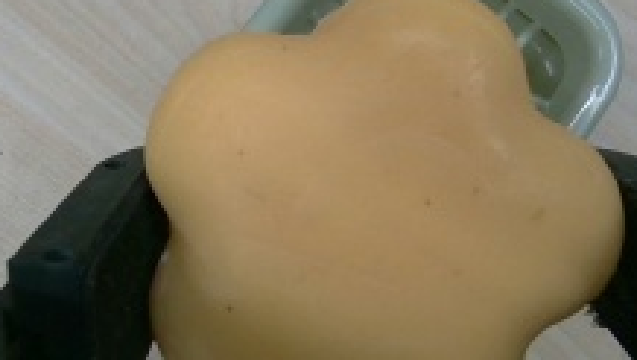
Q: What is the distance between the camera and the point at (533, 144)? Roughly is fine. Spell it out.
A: Eight centimetres.
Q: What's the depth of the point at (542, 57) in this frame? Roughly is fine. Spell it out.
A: Eighteen centimetres.
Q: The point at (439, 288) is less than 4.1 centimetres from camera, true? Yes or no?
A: No.
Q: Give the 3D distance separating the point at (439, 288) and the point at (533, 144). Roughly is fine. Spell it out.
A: Two centimetres.
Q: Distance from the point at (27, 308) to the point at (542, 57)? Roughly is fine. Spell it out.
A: Fifteen centimetres.
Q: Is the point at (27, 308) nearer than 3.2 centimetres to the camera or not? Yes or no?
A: No.
